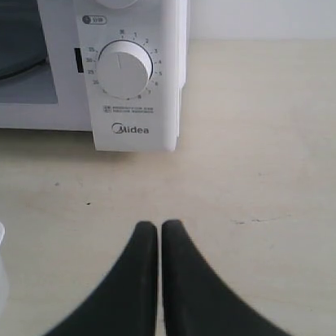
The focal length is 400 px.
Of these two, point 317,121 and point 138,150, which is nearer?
point 138,150

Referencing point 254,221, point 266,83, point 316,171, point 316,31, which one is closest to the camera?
point 254,221

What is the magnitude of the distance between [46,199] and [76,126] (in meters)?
0.09

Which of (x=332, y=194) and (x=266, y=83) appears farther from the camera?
(x=266, y=83)

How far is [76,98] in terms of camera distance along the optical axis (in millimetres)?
388

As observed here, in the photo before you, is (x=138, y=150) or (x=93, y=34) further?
(x=138, y=150)

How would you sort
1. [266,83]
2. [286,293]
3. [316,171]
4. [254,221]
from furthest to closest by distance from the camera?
[266,83], [316,171], [254,221], [286,293]

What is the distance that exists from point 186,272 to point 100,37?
0.859ft

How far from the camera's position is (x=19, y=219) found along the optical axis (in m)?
0.35

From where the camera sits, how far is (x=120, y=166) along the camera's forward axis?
0.40 meters

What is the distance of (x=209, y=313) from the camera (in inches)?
2.87

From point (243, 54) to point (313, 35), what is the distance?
0.12 metres

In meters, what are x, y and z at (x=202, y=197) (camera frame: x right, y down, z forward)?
(0.032, 0.026, 0.366)

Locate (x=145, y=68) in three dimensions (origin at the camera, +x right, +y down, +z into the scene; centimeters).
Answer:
(-1.8, -7.8, 31.1)

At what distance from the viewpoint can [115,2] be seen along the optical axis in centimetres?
28.1

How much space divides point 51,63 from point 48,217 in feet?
0.46

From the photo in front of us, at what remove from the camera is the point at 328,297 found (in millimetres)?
289

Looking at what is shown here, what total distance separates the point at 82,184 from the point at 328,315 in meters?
0.23

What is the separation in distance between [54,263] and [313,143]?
28.1 cm

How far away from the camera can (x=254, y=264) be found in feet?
1.02

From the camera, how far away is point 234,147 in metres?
0.42

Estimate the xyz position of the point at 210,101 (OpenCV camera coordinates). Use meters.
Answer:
(0.053, -0.082, 0.492)

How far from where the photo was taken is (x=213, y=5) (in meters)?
0.60
